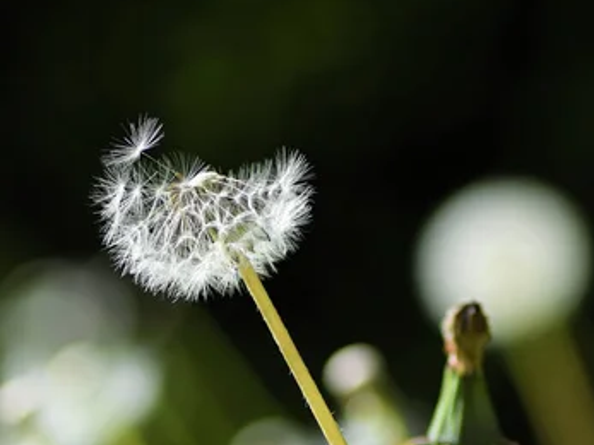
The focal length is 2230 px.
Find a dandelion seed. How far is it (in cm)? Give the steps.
Location: (197, 216)
Edges: (98, 211), (305, 221)
Size in pixels = √((305 − 98)² + (221 − 211)²) = 207 px
True size ≈ 4.1 cm
Depth = focal length × true size / size in pixels = 2230 × 4.1 / 207 = 44.2 cm
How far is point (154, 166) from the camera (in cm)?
44.5
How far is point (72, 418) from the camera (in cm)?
72.9
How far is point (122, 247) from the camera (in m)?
0.443
